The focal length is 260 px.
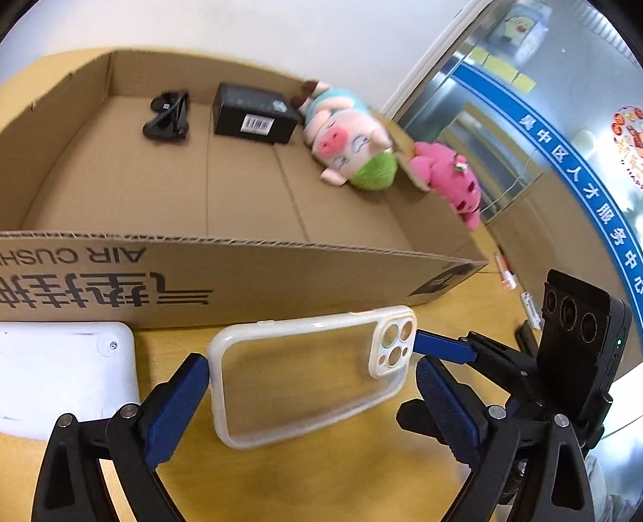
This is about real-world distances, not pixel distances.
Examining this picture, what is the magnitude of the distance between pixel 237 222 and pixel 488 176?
2.941 feet

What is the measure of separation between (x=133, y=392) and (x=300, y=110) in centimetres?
41.8

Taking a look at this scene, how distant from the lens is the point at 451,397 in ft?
0.241

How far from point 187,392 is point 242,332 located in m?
0.039

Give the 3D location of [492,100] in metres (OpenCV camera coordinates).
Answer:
(0.636, -0.612, 0.685)

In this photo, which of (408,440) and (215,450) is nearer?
(215,450)

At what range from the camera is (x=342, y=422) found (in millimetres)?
158

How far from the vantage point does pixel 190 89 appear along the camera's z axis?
282 millimetres

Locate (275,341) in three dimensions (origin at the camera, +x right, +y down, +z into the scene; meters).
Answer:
(-0.031, 0.055, 0.172)

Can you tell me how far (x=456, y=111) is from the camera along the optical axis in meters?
0.829

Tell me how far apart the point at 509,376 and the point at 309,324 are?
157 millimetres

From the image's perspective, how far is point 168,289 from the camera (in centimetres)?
10.4

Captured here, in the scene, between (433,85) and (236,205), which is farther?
(433,85)

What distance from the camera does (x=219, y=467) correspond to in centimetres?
10.4

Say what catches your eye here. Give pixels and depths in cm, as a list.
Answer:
- pig plush (347, 140): 29.0 cm
- pink plush (450, 183): 51.2 cm
- cardboard box (240, 277): 11.5 cm
- black carton (253, 113): 26.9 cm

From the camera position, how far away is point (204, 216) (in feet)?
0.642

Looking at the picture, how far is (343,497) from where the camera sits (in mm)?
121

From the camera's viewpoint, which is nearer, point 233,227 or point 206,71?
point 233,227
